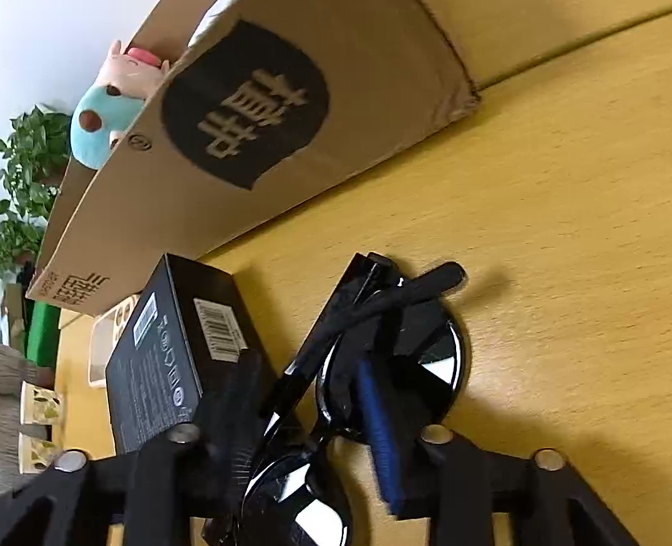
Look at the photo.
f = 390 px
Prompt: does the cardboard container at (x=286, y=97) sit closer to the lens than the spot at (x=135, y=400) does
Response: yes

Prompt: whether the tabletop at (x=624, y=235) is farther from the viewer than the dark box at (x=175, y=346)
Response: no

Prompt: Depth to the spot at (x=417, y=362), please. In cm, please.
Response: 11.1 cm

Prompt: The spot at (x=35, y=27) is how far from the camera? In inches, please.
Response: 25.7 in

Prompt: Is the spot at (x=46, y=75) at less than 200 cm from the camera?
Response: yes

